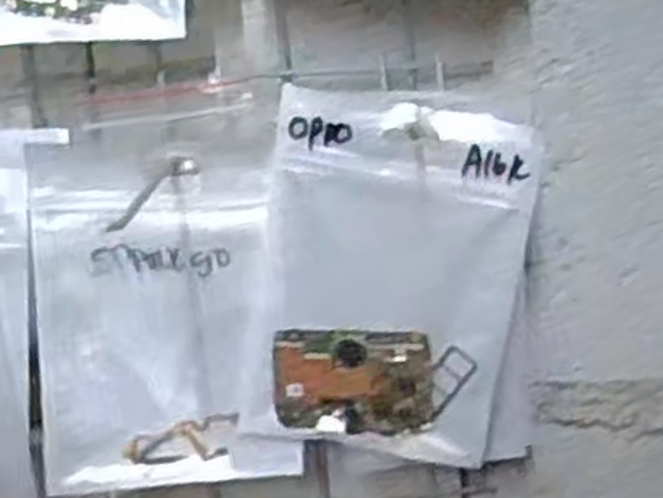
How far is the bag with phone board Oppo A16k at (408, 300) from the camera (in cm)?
42.8
